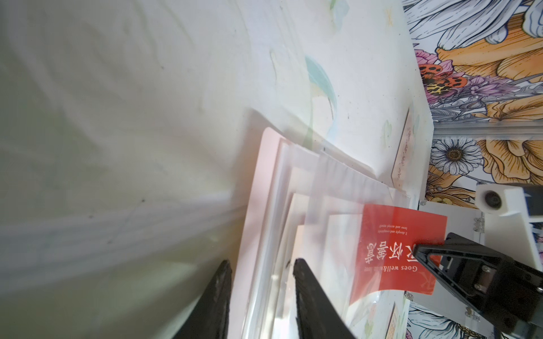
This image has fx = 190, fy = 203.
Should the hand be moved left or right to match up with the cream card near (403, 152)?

right

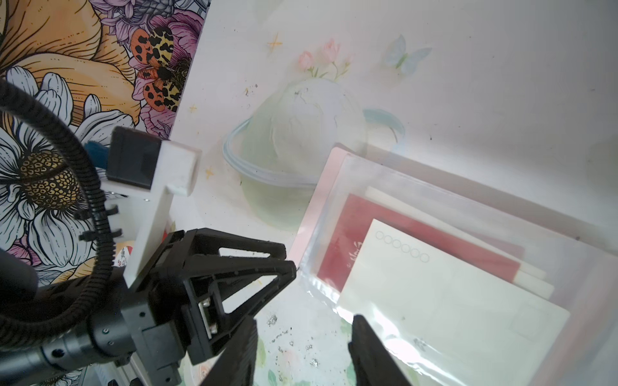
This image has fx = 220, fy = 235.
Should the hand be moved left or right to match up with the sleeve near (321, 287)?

right

